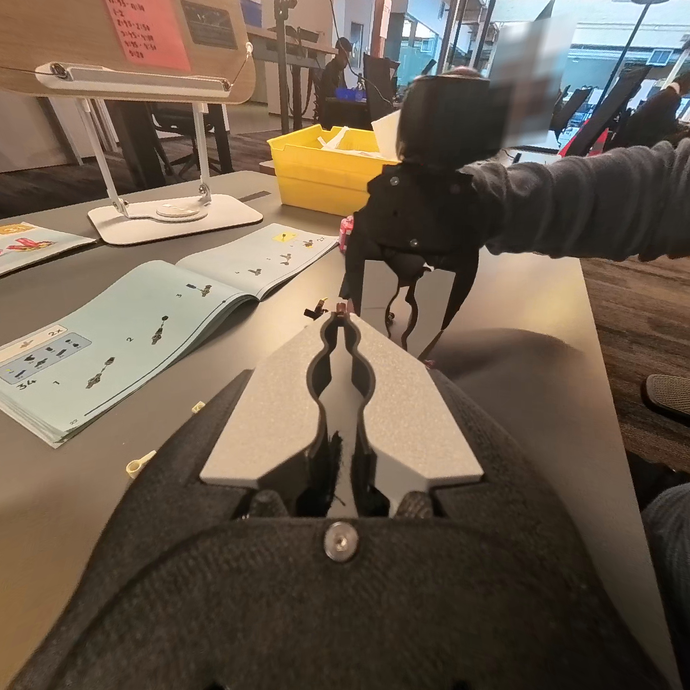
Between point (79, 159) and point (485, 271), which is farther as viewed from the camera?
point (79, 159)

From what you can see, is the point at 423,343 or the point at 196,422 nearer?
the point at 196,422

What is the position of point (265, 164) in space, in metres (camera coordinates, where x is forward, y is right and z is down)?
(0.747, -0.205, -0.467)

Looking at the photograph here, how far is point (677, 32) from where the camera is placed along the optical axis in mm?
3627

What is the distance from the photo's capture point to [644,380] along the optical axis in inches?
15.36

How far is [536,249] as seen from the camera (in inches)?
10.93

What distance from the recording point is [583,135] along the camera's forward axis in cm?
160.9

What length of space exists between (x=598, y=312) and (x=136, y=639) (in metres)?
2.148

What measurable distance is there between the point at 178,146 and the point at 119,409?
5.036 m

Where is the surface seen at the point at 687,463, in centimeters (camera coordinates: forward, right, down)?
(96.0, 113.6, 39.2)

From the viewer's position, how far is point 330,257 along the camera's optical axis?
403 millimetres

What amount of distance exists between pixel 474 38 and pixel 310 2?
264.3 cm

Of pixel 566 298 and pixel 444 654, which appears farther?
pixel 566 298

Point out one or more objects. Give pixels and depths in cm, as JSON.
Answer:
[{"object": "white stand", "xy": [175, 220], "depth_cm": 43.6}, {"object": "yellow bin", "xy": [321, 165], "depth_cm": 47.7}, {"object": "open pale blue booklet", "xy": [129, 335], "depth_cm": 24.9}, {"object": "dark table", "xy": [523, 373], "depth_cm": 25.9}]

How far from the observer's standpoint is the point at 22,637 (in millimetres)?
117

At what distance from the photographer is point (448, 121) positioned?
0.369 feet

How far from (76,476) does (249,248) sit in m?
0.313

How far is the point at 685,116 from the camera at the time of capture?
3386 millimetres
